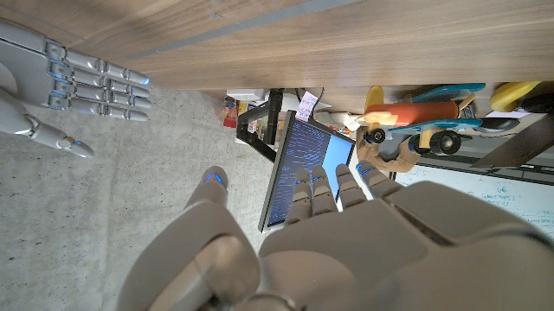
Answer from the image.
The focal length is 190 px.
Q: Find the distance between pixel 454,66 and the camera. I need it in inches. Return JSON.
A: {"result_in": 12.3}
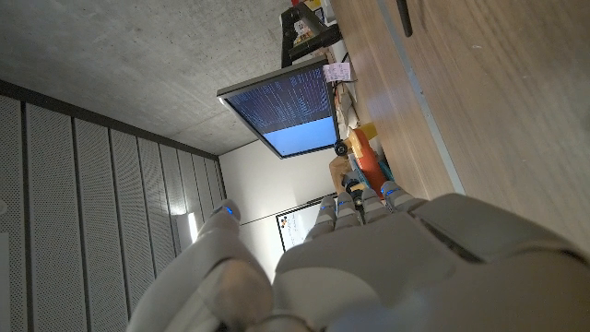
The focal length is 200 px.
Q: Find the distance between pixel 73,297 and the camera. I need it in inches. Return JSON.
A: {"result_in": 39.2}
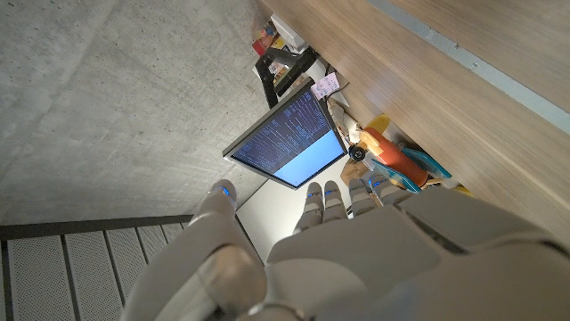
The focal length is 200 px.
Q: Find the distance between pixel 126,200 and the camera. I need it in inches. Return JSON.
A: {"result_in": 52.6}
